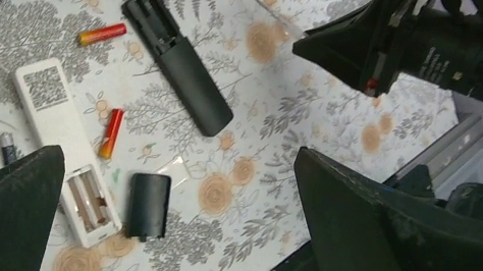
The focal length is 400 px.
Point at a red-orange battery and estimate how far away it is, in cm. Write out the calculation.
Position in the image: (106, 150)
Edge pixels: (103, 158), (119, 109)
Apparent size = sqrt((119 - 103)^2 + (158 - 109)^2) = 52 px
Physical size ≈ 4.4 cm
Depth = focal length * physical size / apparent size = 400 * 4.4 / 52 = 33.8 cm
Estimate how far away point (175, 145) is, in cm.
37.9
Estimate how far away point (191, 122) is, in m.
0.390
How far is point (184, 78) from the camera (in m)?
0.374
